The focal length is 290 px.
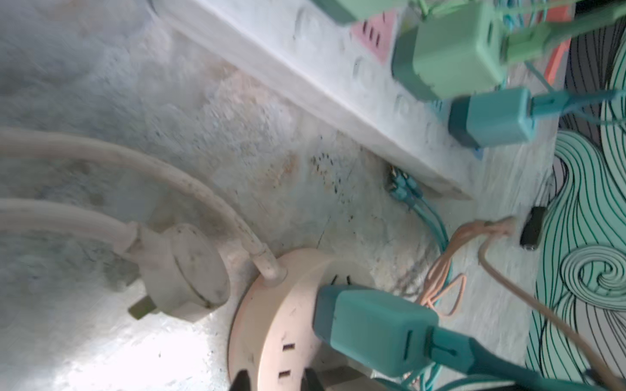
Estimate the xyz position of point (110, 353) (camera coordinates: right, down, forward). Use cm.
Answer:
(-8.5, 6.2, 10.7)

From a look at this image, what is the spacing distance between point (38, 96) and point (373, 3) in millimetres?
131

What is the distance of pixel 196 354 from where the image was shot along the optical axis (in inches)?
5.28

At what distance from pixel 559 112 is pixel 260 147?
190 millimetres

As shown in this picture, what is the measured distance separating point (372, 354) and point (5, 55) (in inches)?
6.66

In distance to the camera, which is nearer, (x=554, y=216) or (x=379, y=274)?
(x=379, y=274)

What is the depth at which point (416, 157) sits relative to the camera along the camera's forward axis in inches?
8.56

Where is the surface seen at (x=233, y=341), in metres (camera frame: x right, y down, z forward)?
(-0.042, 0.072, 0.143)

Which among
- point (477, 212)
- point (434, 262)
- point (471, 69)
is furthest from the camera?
point (477, 212)

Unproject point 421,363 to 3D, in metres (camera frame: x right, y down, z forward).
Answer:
(0.048, 0.071, 0.133)

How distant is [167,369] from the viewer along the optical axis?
124 mm

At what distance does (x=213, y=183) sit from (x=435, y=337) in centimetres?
12.2

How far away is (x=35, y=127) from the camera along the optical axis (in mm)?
90

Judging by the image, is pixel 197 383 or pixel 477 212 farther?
pixel 477 212

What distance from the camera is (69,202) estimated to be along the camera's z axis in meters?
0.096

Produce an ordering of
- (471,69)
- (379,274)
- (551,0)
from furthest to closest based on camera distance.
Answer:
1. (551,0)
2. (379,274)
3. (471,69)

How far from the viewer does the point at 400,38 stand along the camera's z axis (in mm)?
186

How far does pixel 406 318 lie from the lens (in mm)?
125

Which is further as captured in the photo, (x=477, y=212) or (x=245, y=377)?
(x=477, y=212)

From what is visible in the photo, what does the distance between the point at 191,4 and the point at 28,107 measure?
65mm

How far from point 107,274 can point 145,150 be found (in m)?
0.050

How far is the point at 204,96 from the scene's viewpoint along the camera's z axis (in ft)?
0.437

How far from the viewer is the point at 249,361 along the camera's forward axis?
13.2 cm
